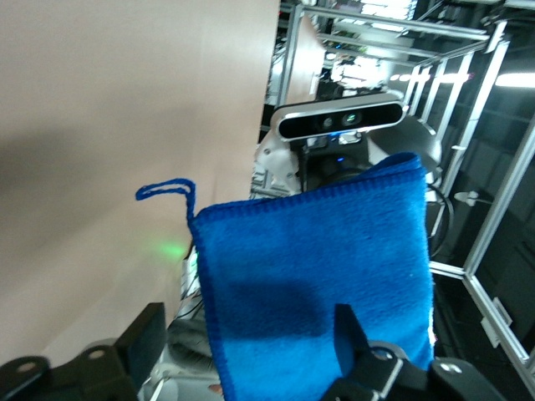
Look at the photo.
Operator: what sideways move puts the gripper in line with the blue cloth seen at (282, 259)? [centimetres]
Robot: 1.7 centimetres to the right
